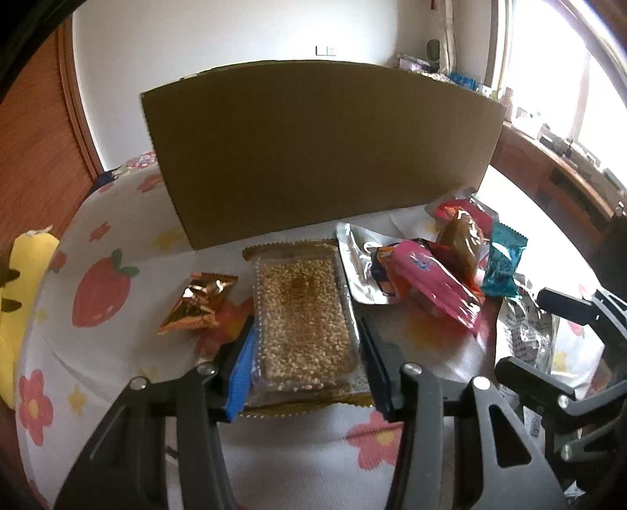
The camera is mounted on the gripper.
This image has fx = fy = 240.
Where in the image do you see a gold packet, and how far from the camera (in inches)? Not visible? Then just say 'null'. (198, 304), 4.7 inches
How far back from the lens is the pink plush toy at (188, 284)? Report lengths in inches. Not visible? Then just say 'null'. null
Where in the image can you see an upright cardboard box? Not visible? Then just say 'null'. (314, 157)
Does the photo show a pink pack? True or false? true
